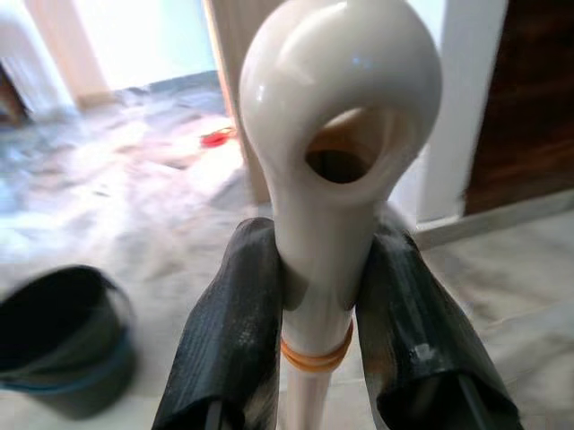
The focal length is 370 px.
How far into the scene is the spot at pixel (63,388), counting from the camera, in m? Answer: 0.790 m.
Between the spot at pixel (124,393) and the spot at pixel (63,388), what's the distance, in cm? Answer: 14.2 cm.
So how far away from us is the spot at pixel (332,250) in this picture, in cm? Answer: 7.1 cm.
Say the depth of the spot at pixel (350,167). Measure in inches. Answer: 2.7 in.
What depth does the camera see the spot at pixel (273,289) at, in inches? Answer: 2.7 in.
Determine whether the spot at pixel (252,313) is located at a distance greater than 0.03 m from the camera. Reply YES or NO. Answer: YES.
